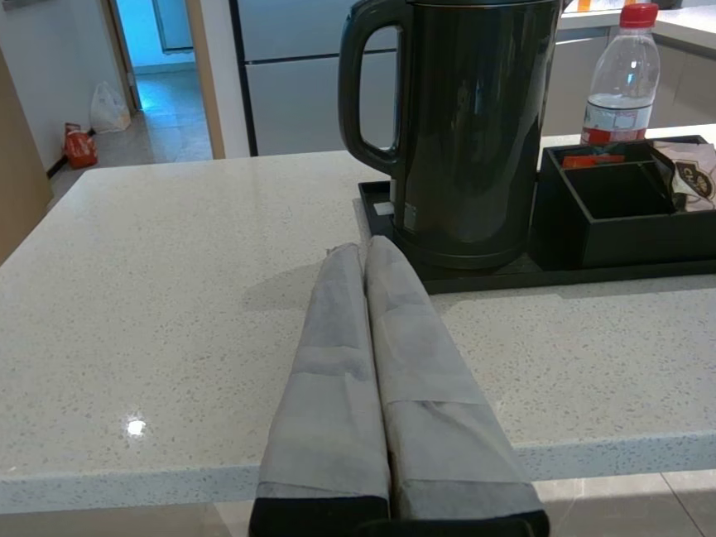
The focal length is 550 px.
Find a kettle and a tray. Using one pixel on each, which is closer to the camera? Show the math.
Kettle: pixel (475, 31), depth ~ 43.5 cm
Tray: pixel (527, 273), depth ~ 51.6 cm
Depths: 43.5 < 51.6
Closer: kettle
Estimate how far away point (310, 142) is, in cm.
209.3
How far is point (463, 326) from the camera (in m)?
0.482
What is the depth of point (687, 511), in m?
1.240
